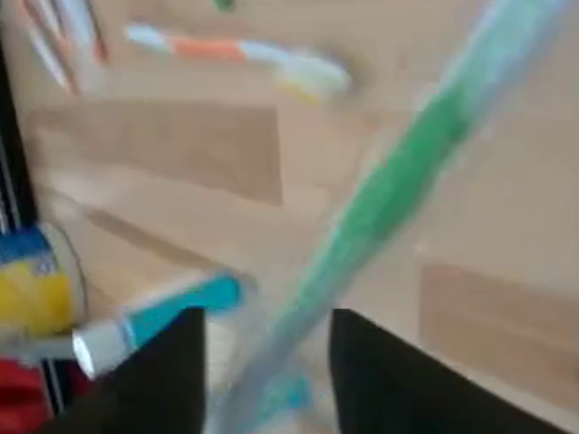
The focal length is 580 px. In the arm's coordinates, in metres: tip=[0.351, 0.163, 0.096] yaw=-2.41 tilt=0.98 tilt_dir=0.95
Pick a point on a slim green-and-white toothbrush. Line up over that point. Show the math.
Slim green-and-white toothbrush: pixel (408, 179)
Going straight down, the gripper lands at: (566, 189)
Offset right in the picture ~ -0.051 m
Offset up in the picture ~ -0.017 m
Picture right, in the arm's axes = (cos(yaw), sin(yaw)) = (cos(-2.41), sin(-2.41)) = (-0.744, -0.668)
Picture up, in the arm's axes = (-sin(yaw), cos(yaw)) = (0.668, -0.744)
Move = offset right * picture right + offset up * picture up = -0.051 * (-0.744, -0.668) + (-0.017) * (0.668, -0.744) = (0.027, 0.047) m
New position = tip + move = (0.351, 0.163) + (0.027, 0.047) = (0.378, 0.210) m
Length of the move = sqrt(0.027**2 + 0.047**2) = 0.054 m
Already lined up (within 0.02 m)? 0.054 >= 0.02, so no
